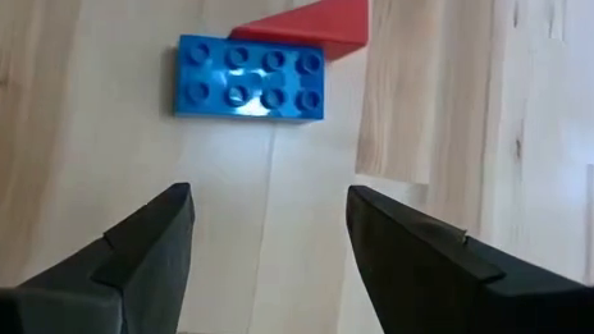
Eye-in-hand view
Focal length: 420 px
Query: Working up from the photo's lower edge, would the red block near (x=327, y=24) be met sooner than the blue block near (x=245, y=78)?
Result: no
Query: Scanning this photo from top to bottom, which of the blue block near (x=245, y=78) or the red block near (x=327, y=24) do you reach last?
Result: the blue block
